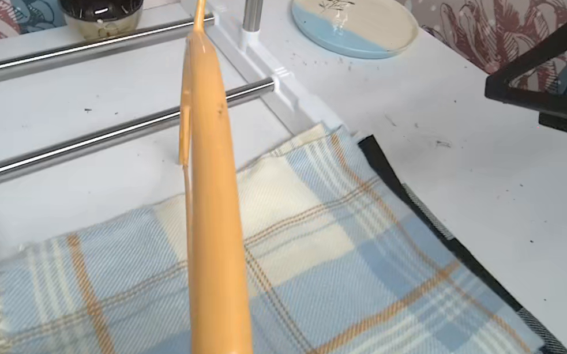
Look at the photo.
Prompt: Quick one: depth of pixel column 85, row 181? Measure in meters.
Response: 0.381

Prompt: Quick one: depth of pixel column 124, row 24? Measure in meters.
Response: 0.483

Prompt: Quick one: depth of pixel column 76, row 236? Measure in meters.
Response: 0.309

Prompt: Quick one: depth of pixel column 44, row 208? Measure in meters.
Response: 0.352

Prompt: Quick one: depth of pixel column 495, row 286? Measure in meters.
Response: 0.386

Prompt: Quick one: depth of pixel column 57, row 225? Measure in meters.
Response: 0.344

